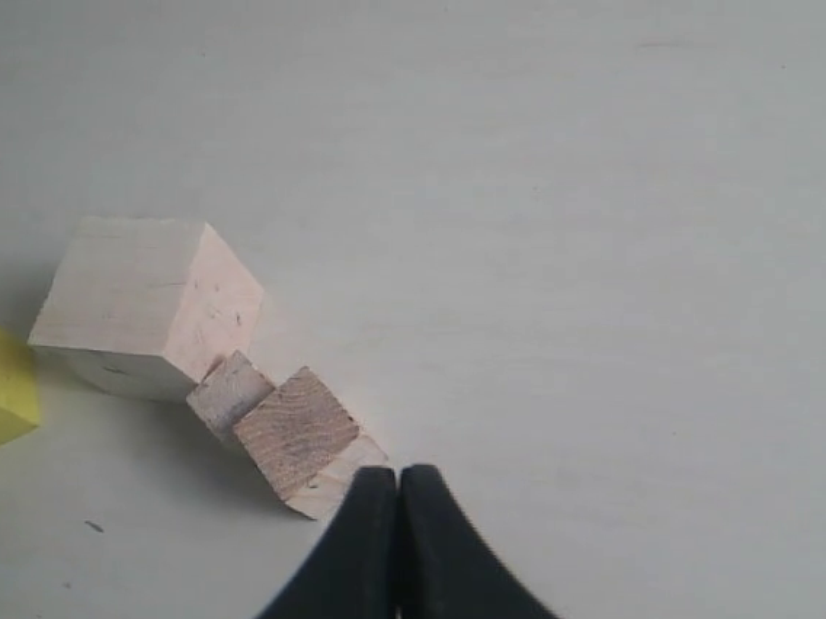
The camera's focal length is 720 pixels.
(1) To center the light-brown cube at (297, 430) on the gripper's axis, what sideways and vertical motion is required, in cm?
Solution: It's 4.3 centimetres left and 9.5 centimetres down.
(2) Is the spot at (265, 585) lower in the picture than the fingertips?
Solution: Yes.
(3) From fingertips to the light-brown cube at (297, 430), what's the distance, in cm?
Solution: It's 22.7 centimetres.
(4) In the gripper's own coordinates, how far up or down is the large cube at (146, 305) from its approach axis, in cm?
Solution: It's 4.6 centimetres down in the gripper's frame.
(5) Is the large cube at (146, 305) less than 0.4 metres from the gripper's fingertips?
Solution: yes
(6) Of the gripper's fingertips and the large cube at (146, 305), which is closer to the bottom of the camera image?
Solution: The gripper's fingertips are closer to the bottom edge than the large cube at (146, 305).
